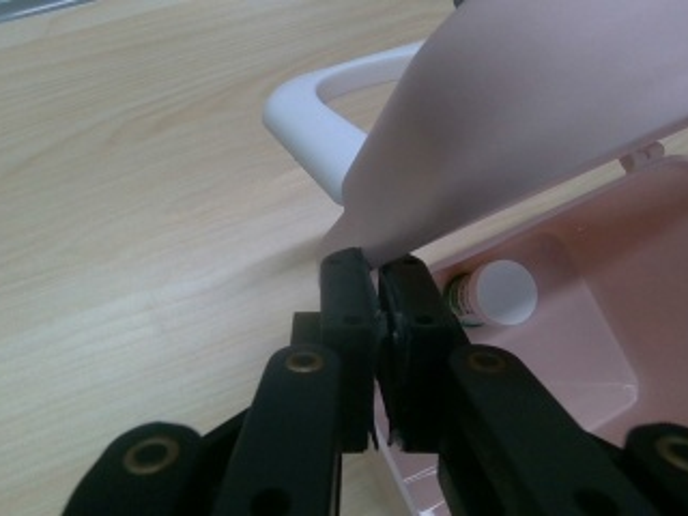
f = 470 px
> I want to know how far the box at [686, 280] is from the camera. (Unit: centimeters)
Estimated at 28.5 cm.
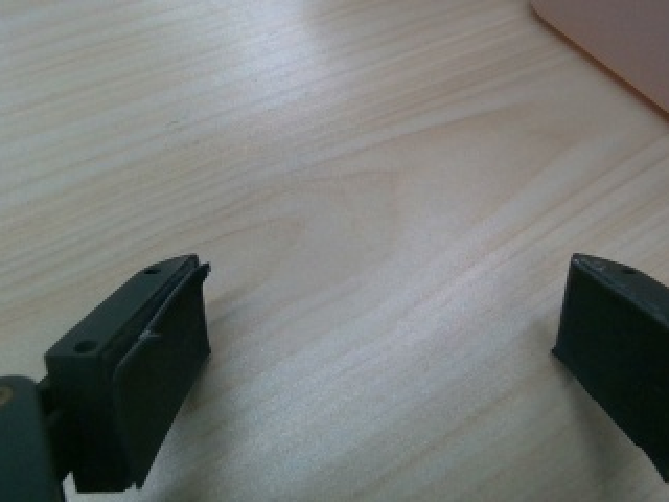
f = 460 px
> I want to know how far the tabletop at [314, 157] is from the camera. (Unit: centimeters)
Estimated at 13.1 cm.
